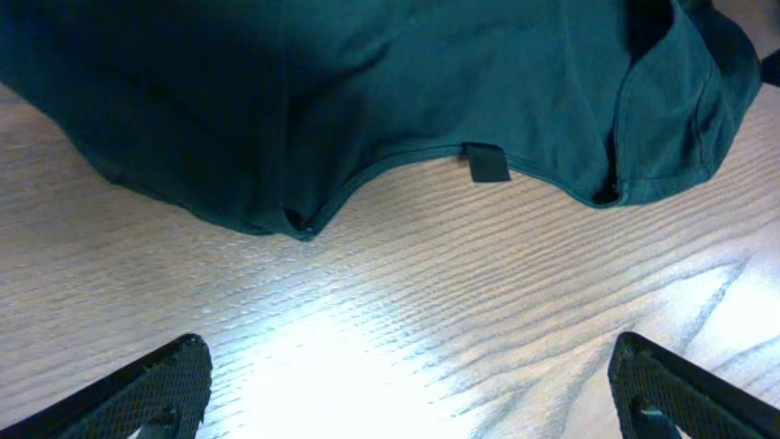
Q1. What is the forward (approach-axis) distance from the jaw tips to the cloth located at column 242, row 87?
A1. ~11.7 cm

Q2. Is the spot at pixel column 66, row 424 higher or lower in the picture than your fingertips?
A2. Lower

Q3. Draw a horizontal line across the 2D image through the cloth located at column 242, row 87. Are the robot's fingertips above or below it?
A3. Below

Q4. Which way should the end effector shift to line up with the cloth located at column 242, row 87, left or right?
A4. Left

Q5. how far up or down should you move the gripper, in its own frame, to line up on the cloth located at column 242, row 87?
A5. 3.8 cm up

